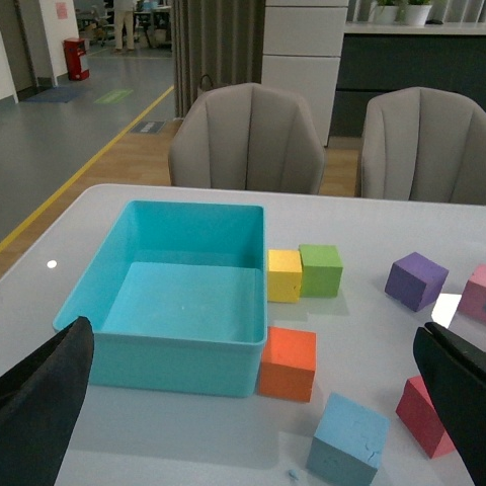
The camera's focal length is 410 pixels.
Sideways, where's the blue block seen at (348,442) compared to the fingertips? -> Right by 114 mm
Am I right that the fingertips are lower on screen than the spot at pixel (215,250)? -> Yes
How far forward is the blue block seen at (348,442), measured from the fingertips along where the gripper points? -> About 151 mm
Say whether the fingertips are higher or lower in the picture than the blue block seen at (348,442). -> Higher
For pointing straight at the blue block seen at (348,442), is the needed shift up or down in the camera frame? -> Down
